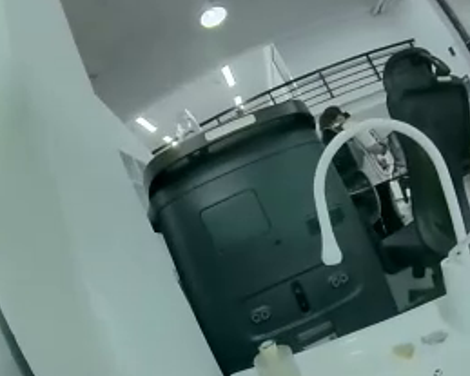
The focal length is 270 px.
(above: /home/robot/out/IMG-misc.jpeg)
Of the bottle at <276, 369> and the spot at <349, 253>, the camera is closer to the bottle at <276, 369>.
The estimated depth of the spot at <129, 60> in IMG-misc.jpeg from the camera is 4974 mm.
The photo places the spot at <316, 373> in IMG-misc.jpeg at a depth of 372 mm.
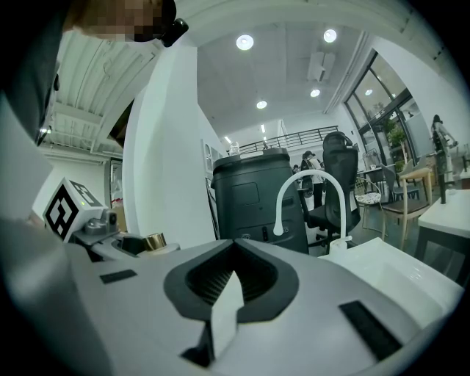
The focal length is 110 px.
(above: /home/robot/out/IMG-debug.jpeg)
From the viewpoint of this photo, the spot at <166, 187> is 310 mm away.
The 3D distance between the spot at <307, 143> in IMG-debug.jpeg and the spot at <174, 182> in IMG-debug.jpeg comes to 5757 mm.
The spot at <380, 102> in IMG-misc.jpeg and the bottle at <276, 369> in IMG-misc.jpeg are 5801 mm apart.
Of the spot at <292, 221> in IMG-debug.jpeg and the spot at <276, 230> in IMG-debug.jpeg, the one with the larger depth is the spot at <292, 221> in IMG-debug.jpeg.
